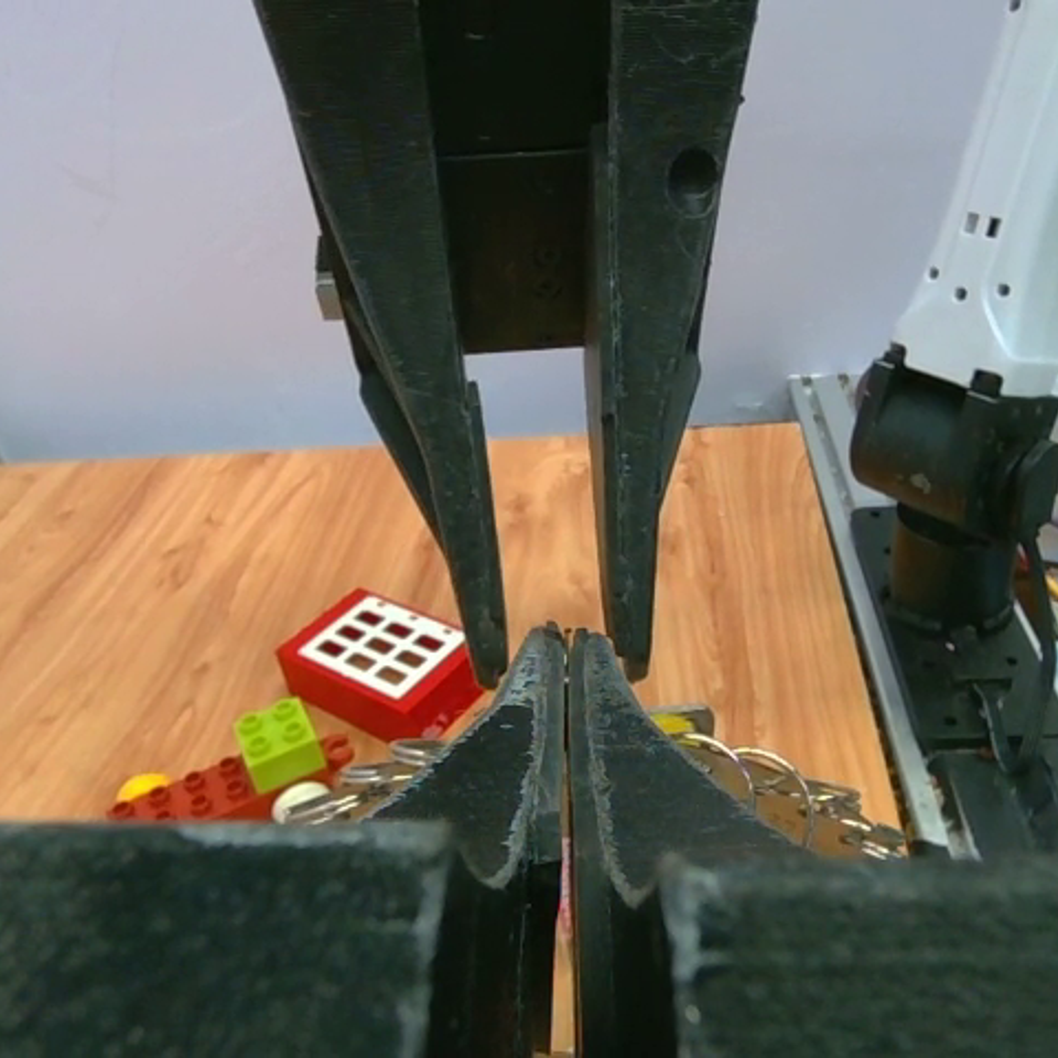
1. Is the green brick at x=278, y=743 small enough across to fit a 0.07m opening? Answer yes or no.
Yes.
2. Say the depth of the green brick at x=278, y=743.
0.426m.
